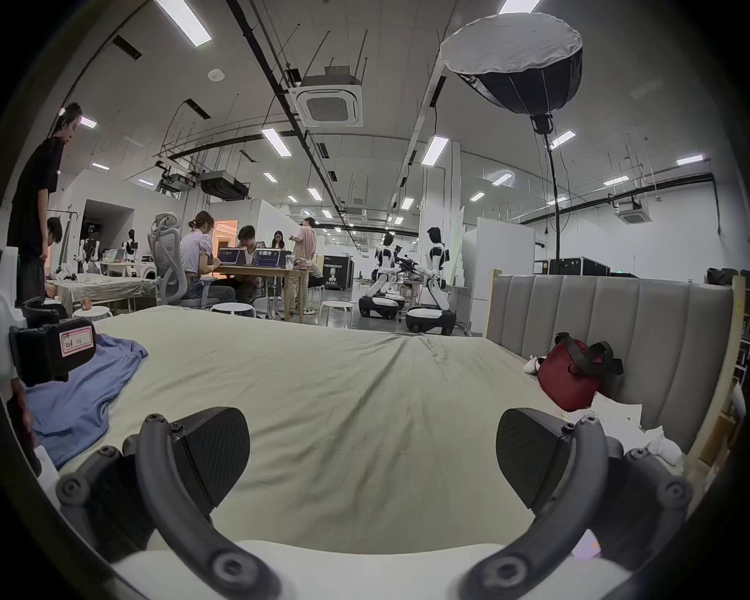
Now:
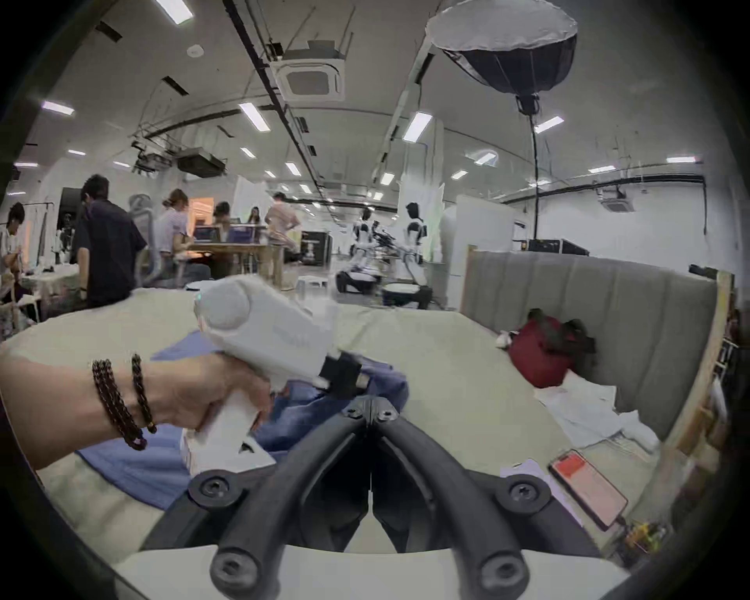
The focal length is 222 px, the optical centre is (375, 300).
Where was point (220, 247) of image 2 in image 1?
[245, 269]
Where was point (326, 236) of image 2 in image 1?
[348, 261]
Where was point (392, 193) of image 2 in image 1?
[413, 218]
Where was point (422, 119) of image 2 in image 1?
[439, 143]
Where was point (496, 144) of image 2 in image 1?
[512, 164]
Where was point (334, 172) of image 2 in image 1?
[354, 197]
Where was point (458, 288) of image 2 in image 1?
[484, 313]
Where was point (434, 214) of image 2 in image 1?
[455, 237]
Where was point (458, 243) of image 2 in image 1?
[480, 266]
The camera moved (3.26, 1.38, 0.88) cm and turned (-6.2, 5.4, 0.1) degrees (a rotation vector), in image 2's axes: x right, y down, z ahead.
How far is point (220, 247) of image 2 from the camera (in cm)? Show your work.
In image 1: (245, 269)
Lens distortion: too large to triangulate
Depth by eye ≈ 169.6 cm
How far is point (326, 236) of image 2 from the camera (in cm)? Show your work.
In image 1: (348, 261)
Lens distortion: small
Without the rotation = (348, 261) rotated by (6.2, -5.4, -0.1) degrees = (325, 235)
Shift in x = 325 - 326 = -1 px, too small to triangulate
Depth by eye ≈ 747.6 cm
